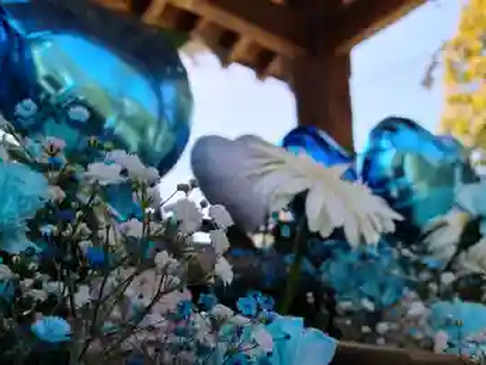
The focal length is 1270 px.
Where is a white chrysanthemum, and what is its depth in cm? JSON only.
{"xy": [320, 194], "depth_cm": 74.0}
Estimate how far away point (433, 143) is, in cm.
86.0
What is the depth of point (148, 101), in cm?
70.2
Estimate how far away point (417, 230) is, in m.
0.842
